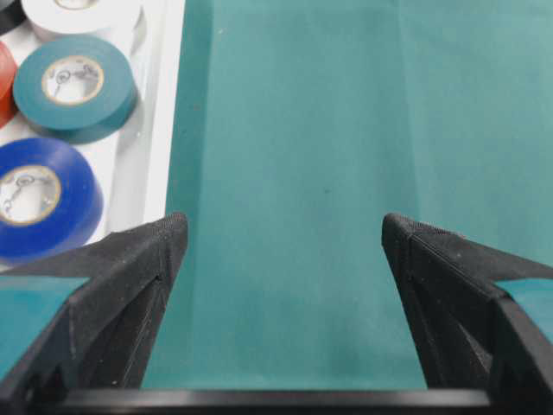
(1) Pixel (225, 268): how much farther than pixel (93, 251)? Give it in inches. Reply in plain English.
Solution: 7.4 in, approximately.
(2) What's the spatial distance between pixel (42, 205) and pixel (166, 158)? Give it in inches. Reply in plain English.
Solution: Just about 2.9 in.
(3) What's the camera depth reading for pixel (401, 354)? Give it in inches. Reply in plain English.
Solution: Roughly 11.5 in.
